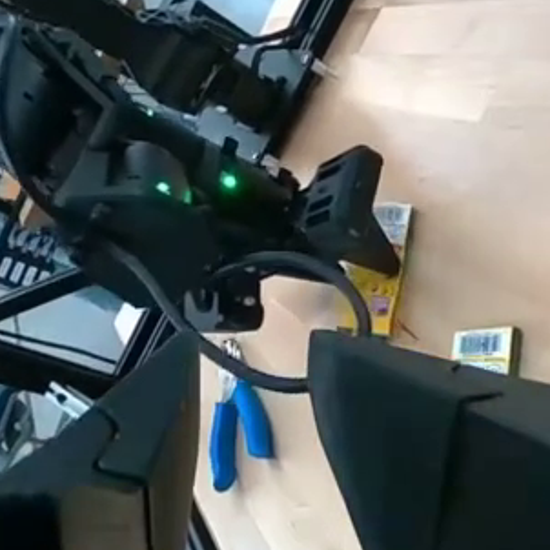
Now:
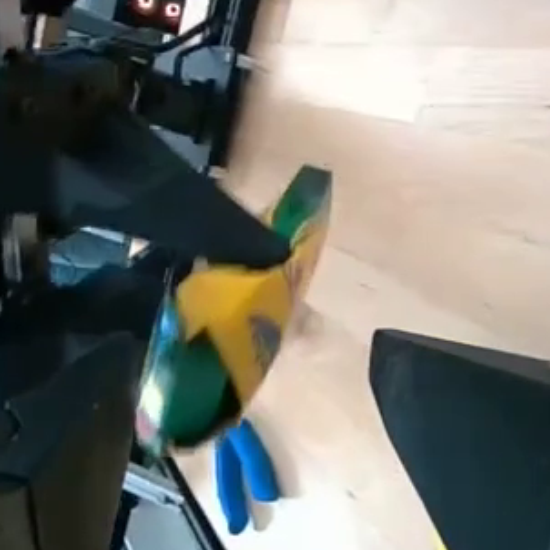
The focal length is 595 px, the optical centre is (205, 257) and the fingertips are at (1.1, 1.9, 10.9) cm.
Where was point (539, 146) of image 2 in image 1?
out of view
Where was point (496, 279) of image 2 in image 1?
[538, 254]
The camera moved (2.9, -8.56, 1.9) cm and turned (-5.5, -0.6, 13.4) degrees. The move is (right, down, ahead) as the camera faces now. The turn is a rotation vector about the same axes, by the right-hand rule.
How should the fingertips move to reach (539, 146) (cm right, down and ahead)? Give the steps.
Match in image 1: out of view, so can't triangulate
Depth by eye ≈ 28.8 cm
Right of the camera ≈ 16.4 cm
Down from the camera ≈ -5.4 cm
From the fingertips = (right, down, depth) − fingertips = (16.4, -5.4, 28.8) − (1.1, 1.9, 10.9) = (15.3, -7.3, 17.9) cm
Would the fingertips close on that exact spot? no
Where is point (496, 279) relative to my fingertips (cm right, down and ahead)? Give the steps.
Match in image 1: (538, 254)
Lens distortion: small
Corrected for the turn = (538, 254) rotated by (5.5, 0.6, -13.4) degrees = (533, 118)
Disparity in y = 118 − 279 = -161 px
Pixels from centre = 118 − 257 = -139 px
Depth = (focal length × move down − pixels from centre × move ahead) ÷ disparity = (595 × (-8.56) − (-139) × 1.9) ÷ (-161) = (-5093.2 − (-264.1)) ÷ (-161) = -4829.1 ÷ (-161) = 30.0 cm
Right of the camera = (x − centre x) × depth ÷ focal length = (496 − 205) × 30.0 ÷ 595 = 14.7 cm
Down from the camera = (y − centre y) × depth ÷ focal length = (279 − 257) × 30.0 ÷ 595 = 1.1 cm
From the fingertips = (right, down, depth) − fingertips = (14.7, 1.1, 30.0) − (1.1, 1.9, 10.9) = (13.6, -0.8, 19.1) cm
Would the fingertips close on that exact spot? no
